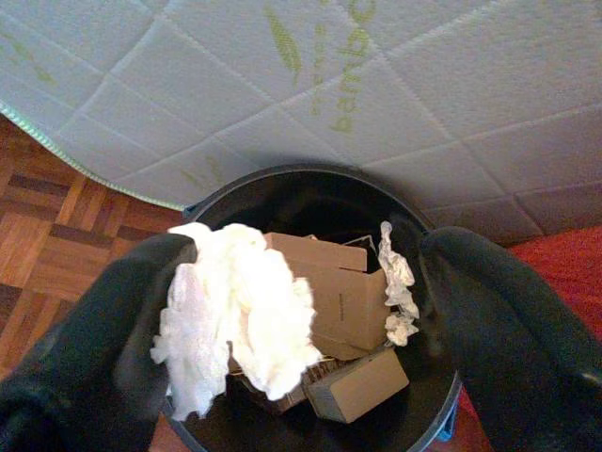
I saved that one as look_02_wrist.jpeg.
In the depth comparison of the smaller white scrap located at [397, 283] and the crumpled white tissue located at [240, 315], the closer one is the crumpled white tissue.
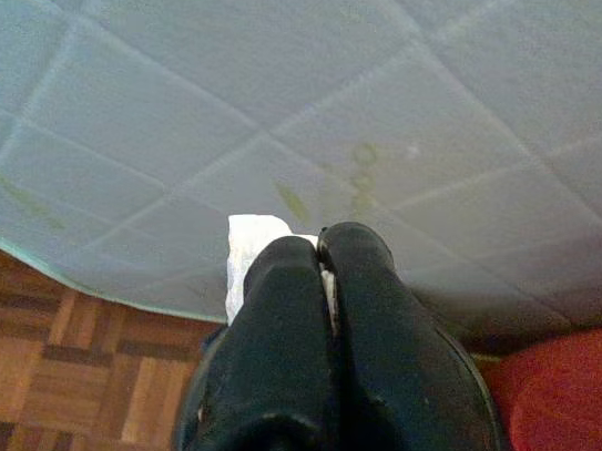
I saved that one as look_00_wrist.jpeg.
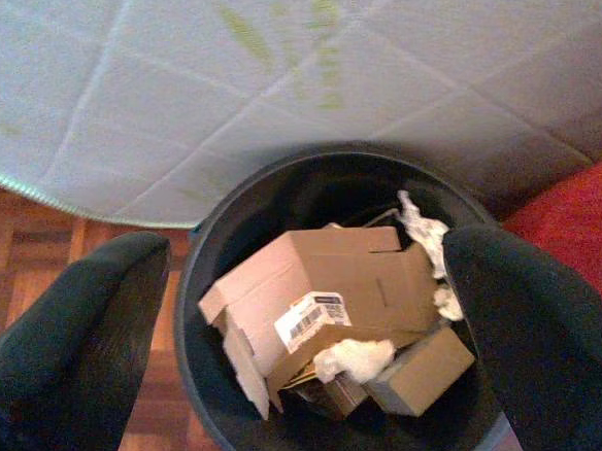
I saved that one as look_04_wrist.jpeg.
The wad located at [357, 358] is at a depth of 465 mm.
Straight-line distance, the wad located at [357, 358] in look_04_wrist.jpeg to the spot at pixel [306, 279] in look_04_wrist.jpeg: 105 mm.
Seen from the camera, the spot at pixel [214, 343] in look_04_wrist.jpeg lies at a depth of 400 mm.
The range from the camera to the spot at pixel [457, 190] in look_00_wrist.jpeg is 258 mm.
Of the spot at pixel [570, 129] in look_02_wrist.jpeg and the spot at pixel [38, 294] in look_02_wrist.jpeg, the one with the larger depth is the spot at pixel [38, 294] in look_02_wrist.jpeg.
